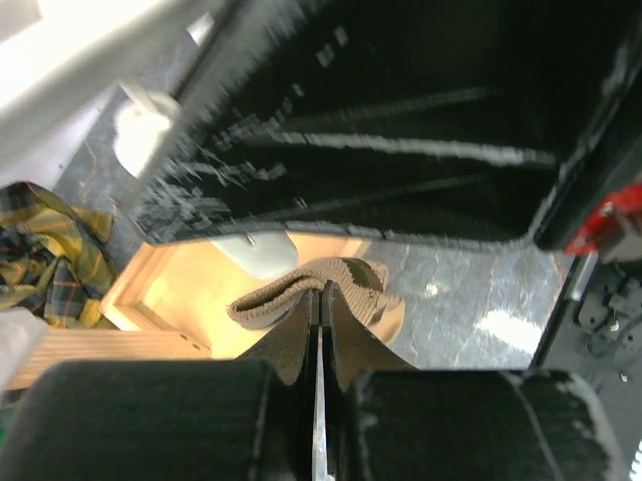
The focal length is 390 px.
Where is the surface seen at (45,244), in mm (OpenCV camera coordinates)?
(-350, 3, 484)

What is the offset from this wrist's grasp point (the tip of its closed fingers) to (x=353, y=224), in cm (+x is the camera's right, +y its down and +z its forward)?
(0.7, -2.2, -6.9)

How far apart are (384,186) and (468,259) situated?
1.418ft

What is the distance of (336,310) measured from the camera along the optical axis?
0.110 m

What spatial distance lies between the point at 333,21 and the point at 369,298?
4.96 inches

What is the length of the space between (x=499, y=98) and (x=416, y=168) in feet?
0.056

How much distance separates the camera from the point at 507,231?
0.073m

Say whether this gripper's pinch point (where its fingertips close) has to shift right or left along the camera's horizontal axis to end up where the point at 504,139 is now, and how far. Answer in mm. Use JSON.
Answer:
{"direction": "right", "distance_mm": 29}

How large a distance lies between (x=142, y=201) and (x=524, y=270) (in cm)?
47.5

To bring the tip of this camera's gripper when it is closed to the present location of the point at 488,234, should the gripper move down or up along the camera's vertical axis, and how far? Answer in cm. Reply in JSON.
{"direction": "up", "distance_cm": 2.0}

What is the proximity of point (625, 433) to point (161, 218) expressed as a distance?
52.1 cm

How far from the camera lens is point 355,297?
15.8 centimetres

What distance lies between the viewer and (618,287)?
43.3 centimetres

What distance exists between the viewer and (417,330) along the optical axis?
0.468 metres

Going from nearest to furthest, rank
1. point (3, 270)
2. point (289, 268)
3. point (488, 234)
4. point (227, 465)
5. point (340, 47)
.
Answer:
point (227, 465)
point (340, 47)
point (488, 234)
point (289, 268)
point (3, 270)

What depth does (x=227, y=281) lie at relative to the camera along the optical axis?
0.511 meters

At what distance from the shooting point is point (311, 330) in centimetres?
9.6

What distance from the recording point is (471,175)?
0.233ft

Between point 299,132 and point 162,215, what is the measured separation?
0.035m

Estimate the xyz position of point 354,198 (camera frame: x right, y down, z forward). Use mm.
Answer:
(6, -9, 80)

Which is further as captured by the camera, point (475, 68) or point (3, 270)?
point (3, 270)

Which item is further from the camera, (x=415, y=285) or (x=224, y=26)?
(x=415, y=285)

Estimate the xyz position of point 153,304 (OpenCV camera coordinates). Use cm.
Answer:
(-22.8, 8.2, 51.8)

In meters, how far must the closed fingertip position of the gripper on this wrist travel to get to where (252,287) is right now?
0.369

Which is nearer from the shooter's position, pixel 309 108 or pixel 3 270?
pixel 309 108

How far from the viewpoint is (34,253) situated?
0.483m

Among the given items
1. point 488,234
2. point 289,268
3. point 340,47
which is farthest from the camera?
point 289,268
